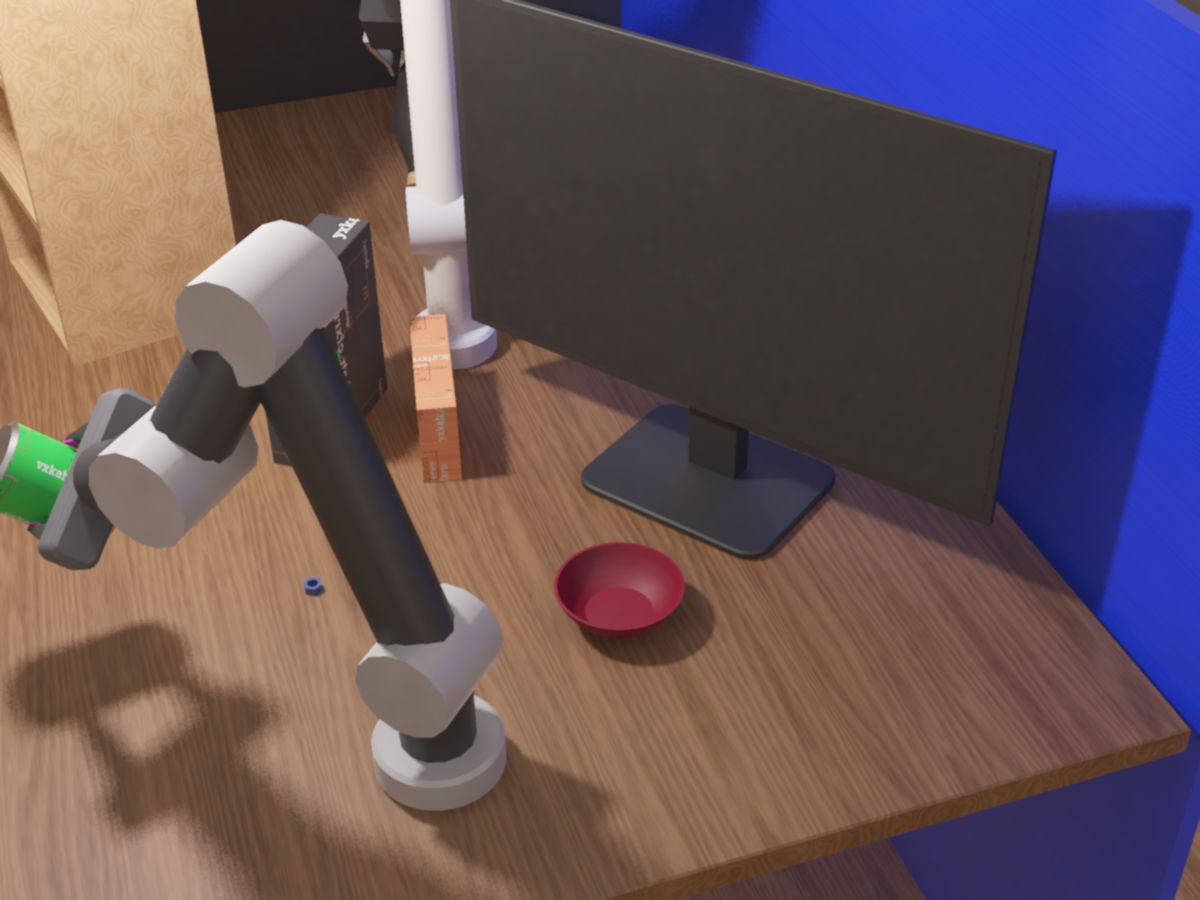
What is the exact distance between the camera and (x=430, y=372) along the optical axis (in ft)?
5.519

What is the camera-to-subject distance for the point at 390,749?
135.4 centimetres

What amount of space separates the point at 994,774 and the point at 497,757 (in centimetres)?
41.0

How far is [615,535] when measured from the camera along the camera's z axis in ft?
5.313

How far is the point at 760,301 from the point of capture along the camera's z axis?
1515 mm

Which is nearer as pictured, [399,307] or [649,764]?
[649,764]

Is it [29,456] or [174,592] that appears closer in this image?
[29,456]

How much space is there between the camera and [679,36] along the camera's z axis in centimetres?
227.4

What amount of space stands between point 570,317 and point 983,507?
1.506 feet

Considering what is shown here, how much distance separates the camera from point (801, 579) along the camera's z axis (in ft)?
5.136

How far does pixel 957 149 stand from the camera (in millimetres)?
1313

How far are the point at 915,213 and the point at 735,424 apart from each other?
1.073 ft

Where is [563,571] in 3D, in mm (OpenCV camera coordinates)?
(-34, 112, 1528)

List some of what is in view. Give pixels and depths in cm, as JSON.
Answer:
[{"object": "bowl", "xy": [619, 588], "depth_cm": 155.2}, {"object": "box", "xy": [435, 399], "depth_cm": 164.5}]

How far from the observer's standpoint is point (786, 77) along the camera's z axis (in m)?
1.377

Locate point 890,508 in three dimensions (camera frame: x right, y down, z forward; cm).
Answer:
(28.8, 5.8, 164.8)

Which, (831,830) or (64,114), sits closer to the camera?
(831,830)

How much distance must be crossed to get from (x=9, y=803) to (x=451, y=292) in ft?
2.357
